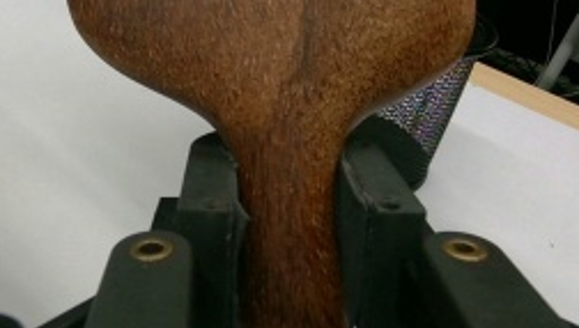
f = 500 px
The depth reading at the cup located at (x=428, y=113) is 264 millimetres.
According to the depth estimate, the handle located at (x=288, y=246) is 78 millimetres from the camera.
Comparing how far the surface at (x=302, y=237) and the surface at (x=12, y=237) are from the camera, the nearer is the surface at (x=302, y=237).
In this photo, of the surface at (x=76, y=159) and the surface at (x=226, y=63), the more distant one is the surface at (x=76, y=159).
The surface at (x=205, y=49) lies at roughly 73 millimetres from the camera.
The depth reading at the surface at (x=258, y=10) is 74 millimetres.
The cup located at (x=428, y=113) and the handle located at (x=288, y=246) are 203 millimetres apart.
